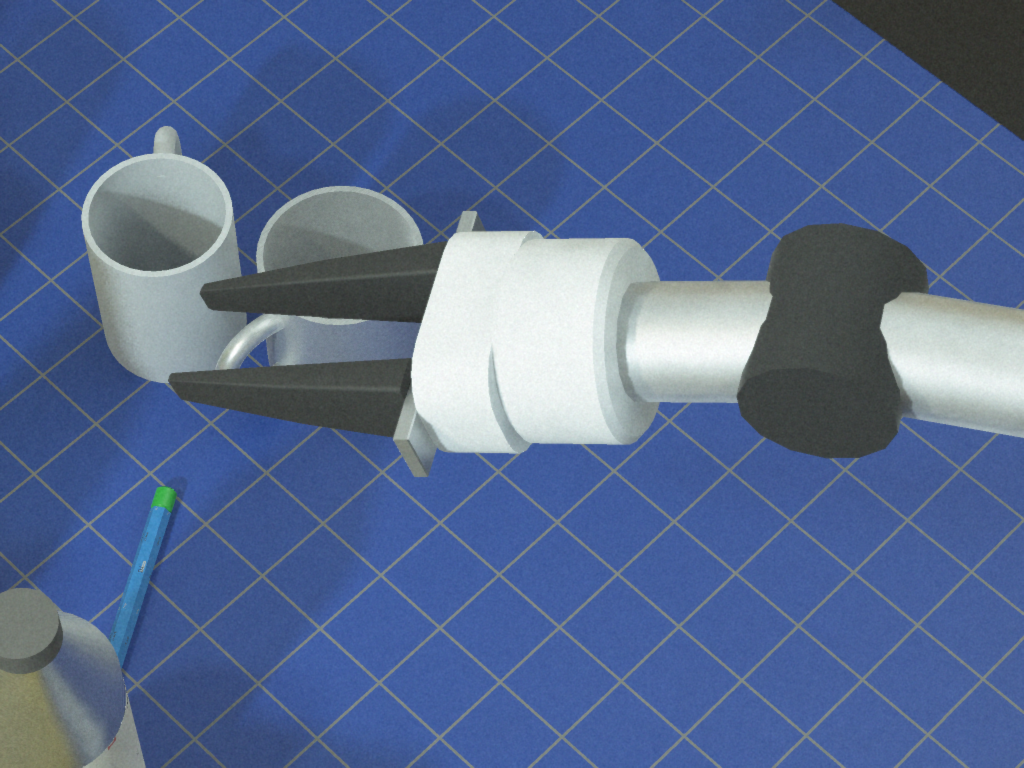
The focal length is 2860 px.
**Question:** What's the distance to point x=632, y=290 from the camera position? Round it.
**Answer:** Approximately 3 ft.

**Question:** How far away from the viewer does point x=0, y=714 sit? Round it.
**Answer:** Depth: 4 ft.

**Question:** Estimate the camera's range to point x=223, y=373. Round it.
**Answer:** It's 3 ft away.

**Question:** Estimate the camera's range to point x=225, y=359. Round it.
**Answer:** Looks like 4 ft.

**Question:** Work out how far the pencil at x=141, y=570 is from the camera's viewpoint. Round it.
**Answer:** It's 4 ft away.

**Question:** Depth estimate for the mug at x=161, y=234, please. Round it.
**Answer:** 4 ft, roughly.

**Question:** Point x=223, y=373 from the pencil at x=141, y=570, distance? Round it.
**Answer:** It comes to 1 ft.

